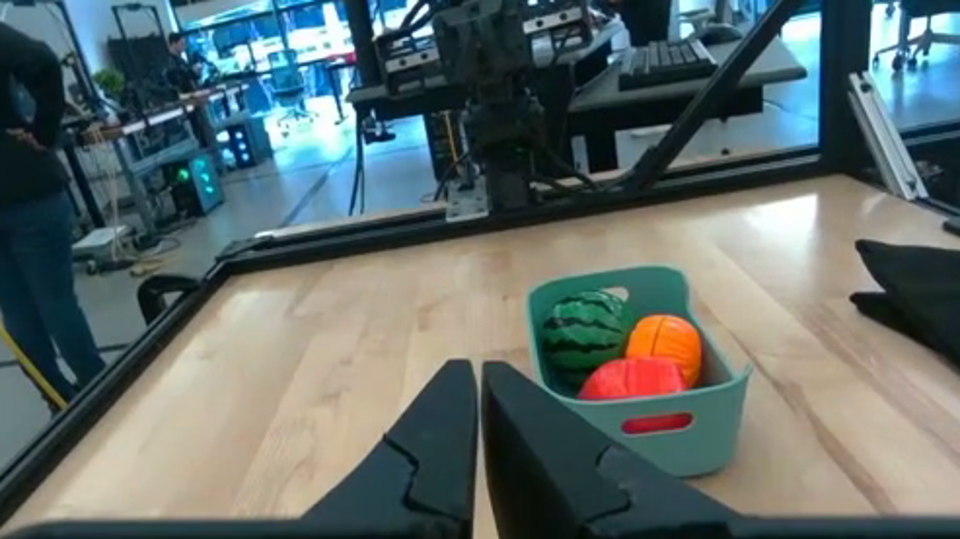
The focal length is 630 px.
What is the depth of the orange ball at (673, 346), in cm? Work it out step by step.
True span: about 3.8 cm
Endpoints: (636, 328), (699, 359)
Apparent span = sqrt((699 - 636)^2 + (359 - 328)^2) = 70 px
Distance from the camera = focal length * true span / apparent span = 630 * 3.8 / 70 = 34.2 cm
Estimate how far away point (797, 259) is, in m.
0.520
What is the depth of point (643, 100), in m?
1.035
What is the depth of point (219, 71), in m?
4.747
